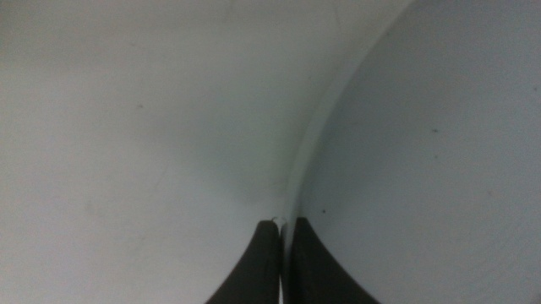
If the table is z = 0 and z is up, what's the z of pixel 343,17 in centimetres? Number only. 0.0
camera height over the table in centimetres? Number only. 12.0
